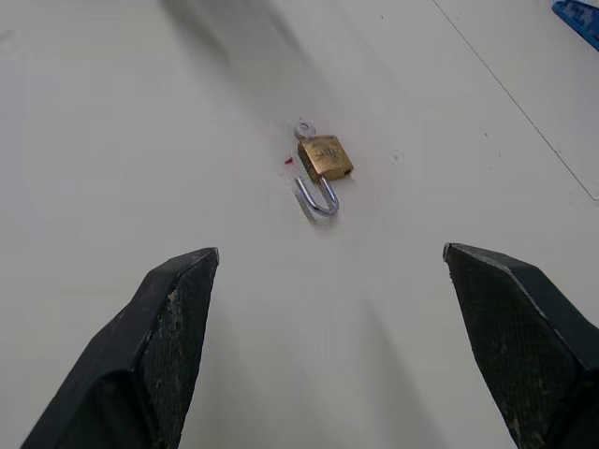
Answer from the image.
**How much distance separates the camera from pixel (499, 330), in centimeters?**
approximately 7.6 cm

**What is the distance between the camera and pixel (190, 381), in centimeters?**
approximately 7.9 cm

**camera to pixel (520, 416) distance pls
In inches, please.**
approximately 2.7 in

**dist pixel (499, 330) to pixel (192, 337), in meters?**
approximately 0.065 m

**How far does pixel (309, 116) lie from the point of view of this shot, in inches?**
approximately 8.6 in

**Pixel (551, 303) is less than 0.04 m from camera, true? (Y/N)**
N

